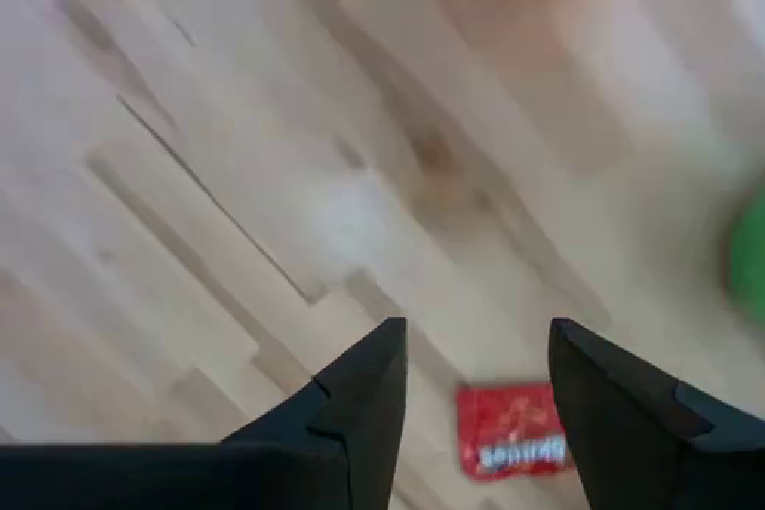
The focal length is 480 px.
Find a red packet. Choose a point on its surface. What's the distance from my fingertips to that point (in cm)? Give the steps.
Where the fingertips would meet: at (492, 347), depth: about 10.9 cm
Red packet: at (510, 433), depth: about 32.0 cm
Ahead = object depth - fingertip depth = 32.0 - 10.9 = 21.1 cm
Right of the fingertips: about 3.3 cm
Down from the fingertips: about 9.3 cm
Total distance = sqrt(ahead^2 + right^2 + down^2) = sqrt(21.1^2 + 3.3^2 + 9.3^2) = 23.3 cm
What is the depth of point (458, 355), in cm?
32.1
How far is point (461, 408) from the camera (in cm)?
32.2
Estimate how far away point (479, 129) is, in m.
0.29
